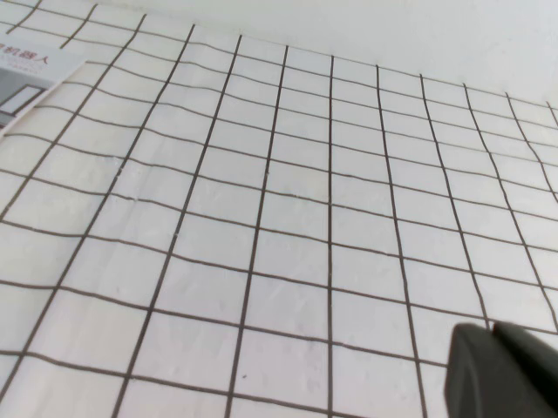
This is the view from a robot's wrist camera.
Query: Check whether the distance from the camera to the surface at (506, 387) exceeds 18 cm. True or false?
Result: False
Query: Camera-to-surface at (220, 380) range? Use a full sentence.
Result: From the lens, the surface at (220, 380) is about 25.6 cm away.
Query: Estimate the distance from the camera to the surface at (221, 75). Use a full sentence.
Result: The z-distance from the camera to the surface at (221, 75) is 47.7 cm.
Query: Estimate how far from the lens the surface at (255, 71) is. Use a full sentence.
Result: The estimated depth of the surface at (255, 71) from the camera is 49.5 cm.
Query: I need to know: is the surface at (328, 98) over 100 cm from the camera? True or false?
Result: False
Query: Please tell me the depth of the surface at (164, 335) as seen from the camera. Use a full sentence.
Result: The range from the camera to the surface at (164, 335) is 26.7 cm.
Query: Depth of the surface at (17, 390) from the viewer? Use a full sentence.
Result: Measured from the camera, the surface at (17, 390) is 23.1 cm away.
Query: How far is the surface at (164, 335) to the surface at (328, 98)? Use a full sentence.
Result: The actual distance between the surface at (164, 335) and the surface at (328, 98) is close to 29.7 cm.
